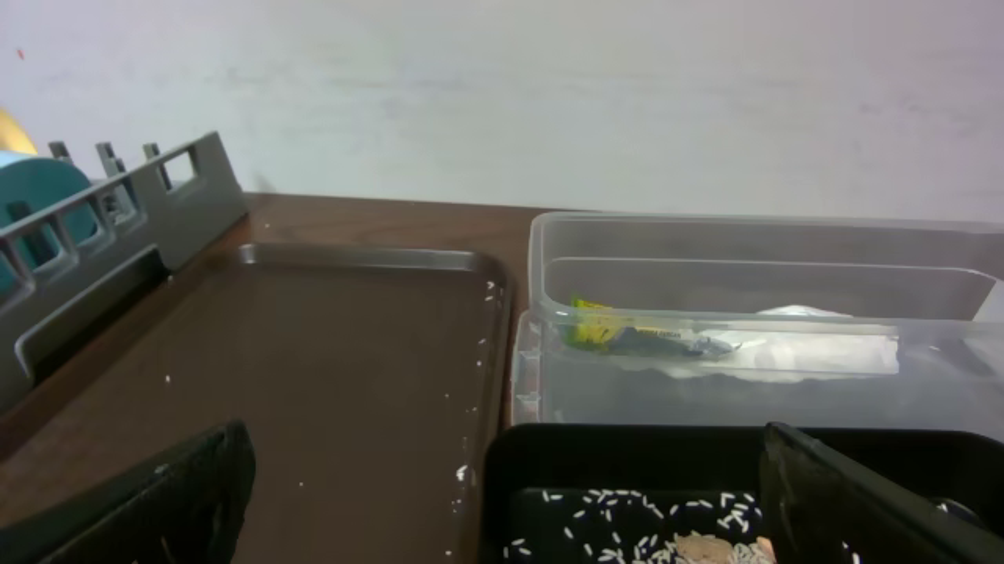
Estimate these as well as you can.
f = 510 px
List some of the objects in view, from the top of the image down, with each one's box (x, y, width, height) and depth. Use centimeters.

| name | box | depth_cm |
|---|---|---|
| clear plastic container | [511, 213, 493, 227] | 38.3 |
| brown baking tray | [0, 244, 513, 320] | 35.1 |
| black plastic tray | [480, 425, 524, 137] | 27.7 |

